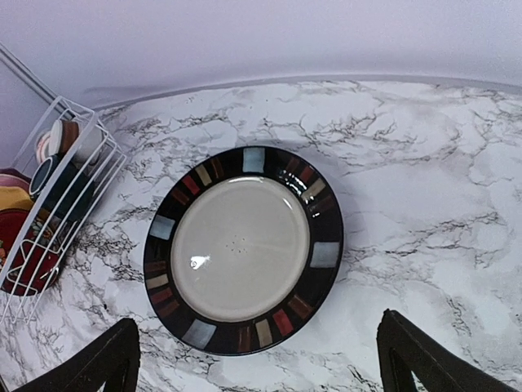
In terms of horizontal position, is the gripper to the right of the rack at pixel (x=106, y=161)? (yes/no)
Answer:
yes
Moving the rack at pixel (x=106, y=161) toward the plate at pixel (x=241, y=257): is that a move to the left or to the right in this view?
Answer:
right
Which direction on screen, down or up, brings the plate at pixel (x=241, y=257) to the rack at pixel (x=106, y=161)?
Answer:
up
